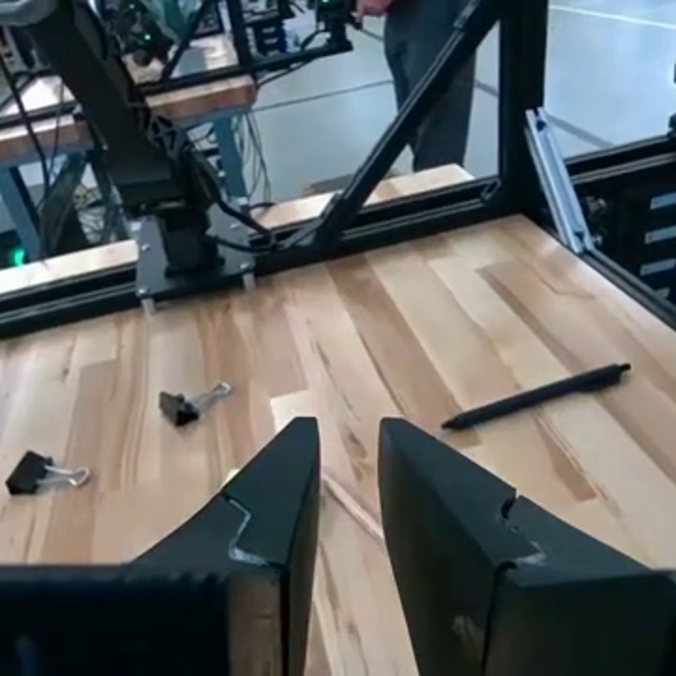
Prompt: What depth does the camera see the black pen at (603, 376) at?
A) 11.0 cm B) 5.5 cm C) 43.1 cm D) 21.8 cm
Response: C

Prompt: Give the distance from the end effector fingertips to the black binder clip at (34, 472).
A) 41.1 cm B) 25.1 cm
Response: A

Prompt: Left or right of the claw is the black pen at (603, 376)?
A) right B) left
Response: A

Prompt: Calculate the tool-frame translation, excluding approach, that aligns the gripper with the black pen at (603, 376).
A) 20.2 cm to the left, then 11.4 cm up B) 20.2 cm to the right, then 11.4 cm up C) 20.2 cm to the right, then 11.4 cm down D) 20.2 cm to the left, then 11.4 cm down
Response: C

